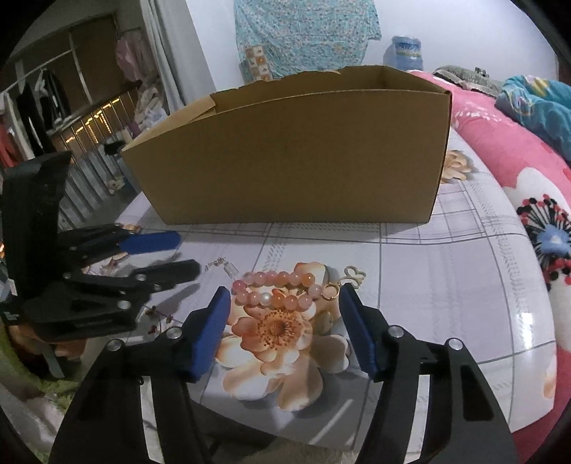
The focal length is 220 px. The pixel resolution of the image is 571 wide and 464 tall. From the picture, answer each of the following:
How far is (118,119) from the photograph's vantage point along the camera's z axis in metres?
1.741

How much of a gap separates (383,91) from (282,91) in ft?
0.809

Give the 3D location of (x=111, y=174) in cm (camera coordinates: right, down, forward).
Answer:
(-195.1, -70.1, 184.5)

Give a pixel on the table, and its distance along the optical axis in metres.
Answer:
(446,271), 0.126 metres

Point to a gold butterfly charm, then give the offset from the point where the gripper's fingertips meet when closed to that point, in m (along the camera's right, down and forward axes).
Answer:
(353,277), offset (0.050, -0.007, 0.021)

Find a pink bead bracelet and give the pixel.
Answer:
[282,289]

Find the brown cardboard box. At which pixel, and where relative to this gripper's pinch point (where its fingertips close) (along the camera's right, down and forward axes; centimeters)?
[296, 157], offset (0.8, -9.1, 1.7)

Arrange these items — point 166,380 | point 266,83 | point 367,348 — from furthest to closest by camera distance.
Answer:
point 266,83, point 367,348, point 166,380

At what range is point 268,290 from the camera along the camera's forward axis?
0.158m

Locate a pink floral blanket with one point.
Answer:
(528, 186)

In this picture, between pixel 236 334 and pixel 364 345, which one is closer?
pixel 364 345

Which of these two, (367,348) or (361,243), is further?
(361,243)

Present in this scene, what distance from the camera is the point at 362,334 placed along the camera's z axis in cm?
7.9

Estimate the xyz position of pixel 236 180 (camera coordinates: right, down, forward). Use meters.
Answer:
(-0.039, -0.046, 0.175)

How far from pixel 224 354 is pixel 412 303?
0.131 m

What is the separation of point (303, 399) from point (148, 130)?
1.016 ft

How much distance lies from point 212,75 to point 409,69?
1.618 metres

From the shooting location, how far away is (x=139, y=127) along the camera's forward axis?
1365mm

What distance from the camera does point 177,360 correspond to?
6.1cm

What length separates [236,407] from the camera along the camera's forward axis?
0.337 ft

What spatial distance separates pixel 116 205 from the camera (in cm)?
156.3

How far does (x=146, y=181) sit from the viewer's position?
199 millimetres
